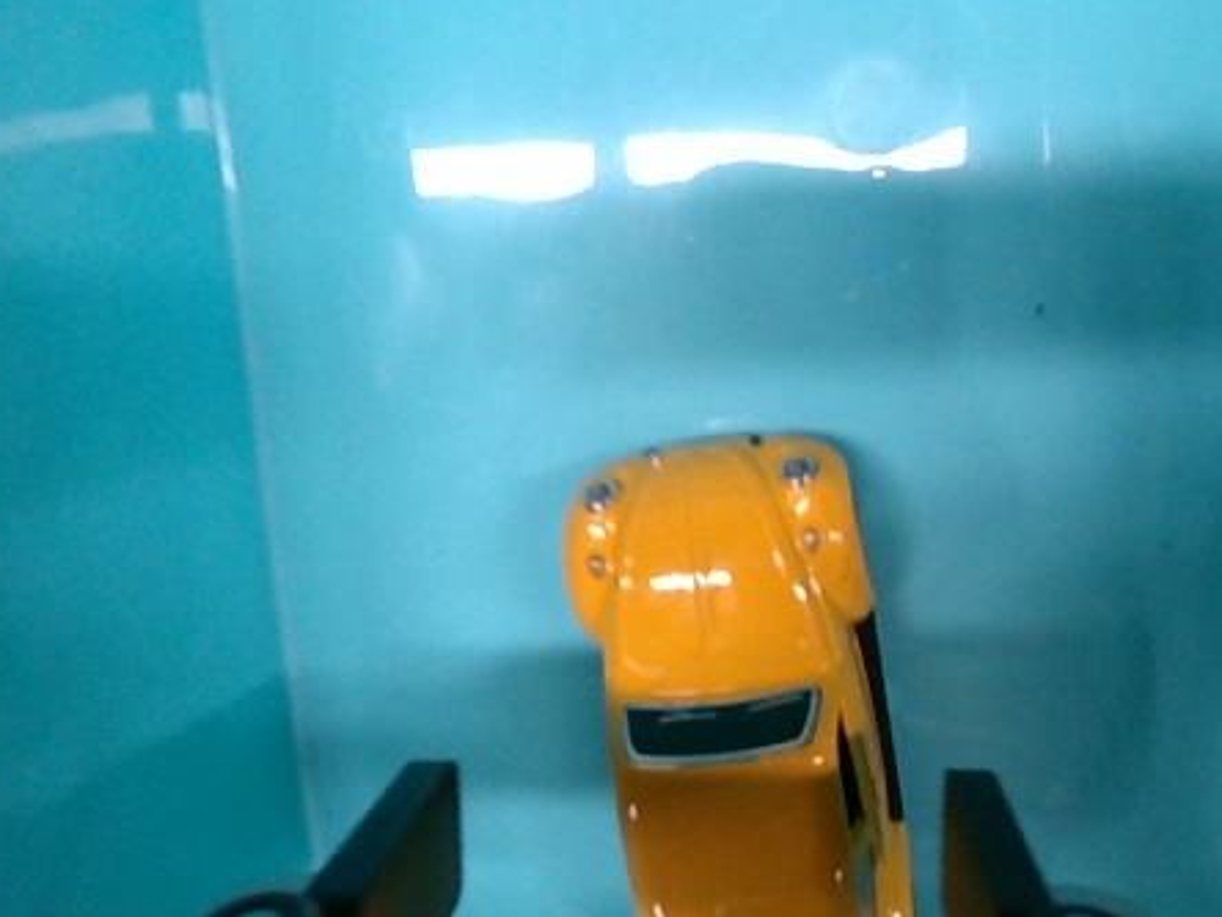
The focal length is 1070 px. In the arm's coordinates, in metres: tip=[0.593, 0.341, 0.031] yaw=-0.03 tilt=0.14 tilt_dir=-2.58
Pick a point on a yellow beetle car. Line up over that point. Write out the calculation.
Yellow beetle car: pixel (741, 728)
Where the gripper would land: (701, 850)
Offset right in the image ≈ 0.007 m
Offset up in the image ≈ 0.021 m
Image right, in the arm's axes = (cos(yaw), sin(yaw)) = (cos(-0.03), sin(-0.03)) = (1.000, -0.030)
Image up, in the arm's axes = (-sin(yaw), cos(yaw)) = (0.030, 1.000)
Move = offset right · image right + offset up · image up = 0.007 · (1.000, -0.030) + 0.021 · (0.030, 1.000) = (0.008, 0.021) m
Goal = tip + move = (0.593, 0.341) + (0.008, 0.021) = (0.601, 0.362) m
Length of the move = √(0.008² + 0.021²) = 0.022 m
Lined up to begin with (within 0.02 m)? 0.022 ≥ 0.02, so no
